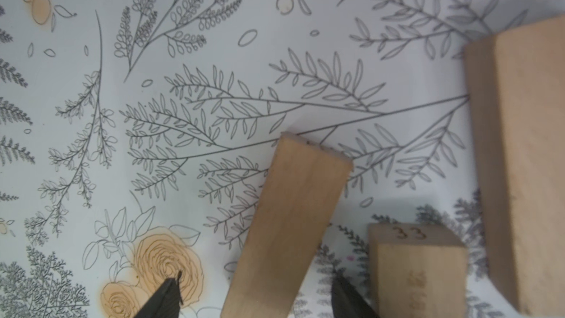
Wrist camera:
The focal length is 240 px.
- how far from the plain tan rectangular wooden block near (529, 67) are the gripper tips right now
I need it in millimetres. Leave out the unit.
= 105
